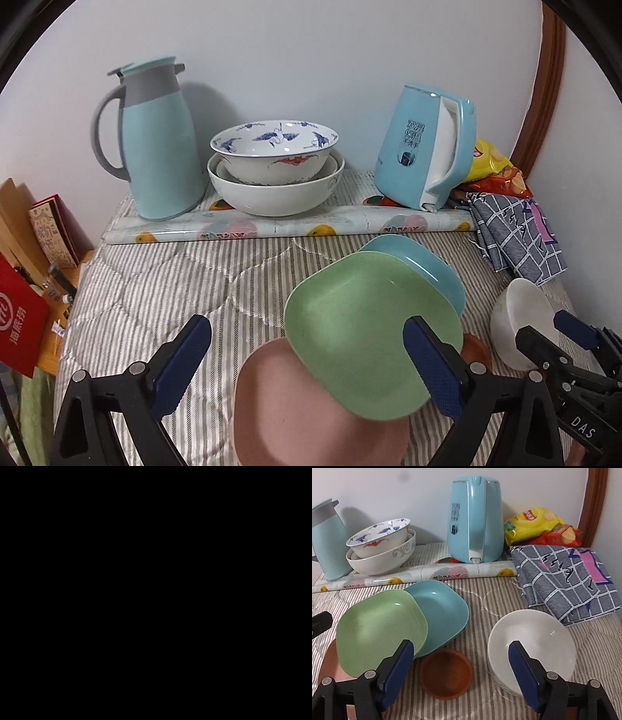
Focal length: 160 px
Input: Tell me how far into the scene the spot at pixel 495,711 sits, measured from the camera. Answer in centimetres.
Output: From the look of it, the spot at pixel 495,711 is 16.7 cm from the camera.
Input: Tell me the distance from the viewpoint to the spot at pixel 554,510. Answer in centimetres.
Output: In this image, the depth of the spot at pixel 554,510 is roughly 43.5 cm.
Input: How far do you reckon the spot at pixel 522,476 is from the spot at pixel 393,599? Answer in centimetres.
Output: The distance from the spot at pixel 522,476 to the spot at pixel 393,599 is 47.1 cm.
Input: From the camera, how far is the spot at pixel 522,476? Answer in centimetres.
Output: The z-distance from the camera to the spot at pixel 522,476 is 36.0 cm.
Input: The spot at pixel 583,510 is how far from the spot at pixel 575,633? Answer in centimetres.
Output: The vector from the spot at pixel 575,633 to the spot at pixel 583,510 has a length of 47.5 cm.
